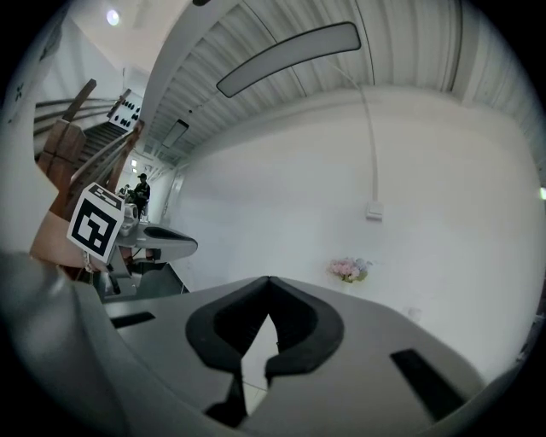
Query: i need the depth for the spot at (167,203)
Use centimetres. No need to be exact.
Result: 276 centimetres
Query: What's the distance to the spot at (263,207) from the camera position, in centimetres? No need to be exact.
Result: 103 centimetres
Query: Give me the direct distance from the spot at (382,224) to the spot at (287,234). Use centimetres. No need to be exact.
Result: 58 centimetres
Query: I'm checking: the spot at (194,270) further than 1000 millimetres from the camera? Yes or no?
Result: yes
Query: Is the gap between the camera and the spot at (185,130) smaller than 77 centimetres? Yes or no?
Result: no
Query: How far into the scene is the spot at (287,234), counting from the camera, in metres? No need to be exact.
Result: 0.86 metres
